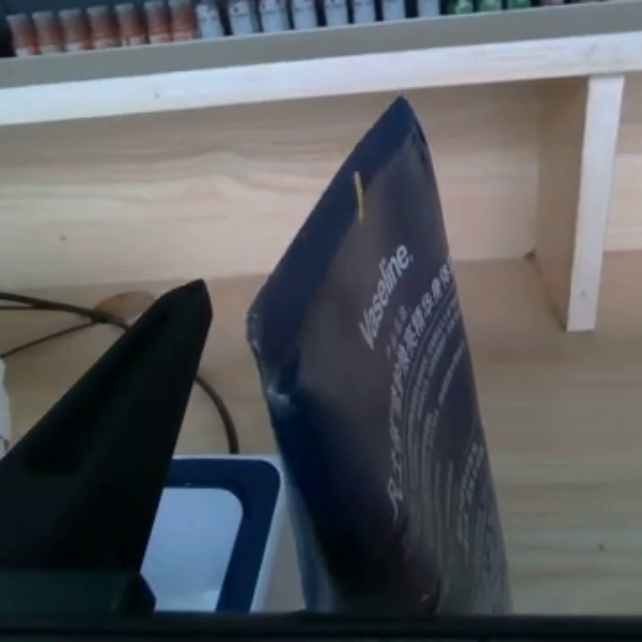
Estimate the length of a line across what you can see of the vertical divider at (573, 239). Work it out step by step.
Physical size: about 15.4 cm
Edges: (568, 330), (584, 79)
Apparent size = sqrt((584 - 568)^2 + (330 - 79)^2) = 252 px
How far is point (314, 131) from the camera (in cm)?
41.7
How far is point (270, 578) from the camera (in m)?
0.184
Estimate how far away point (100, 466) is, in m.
0.075
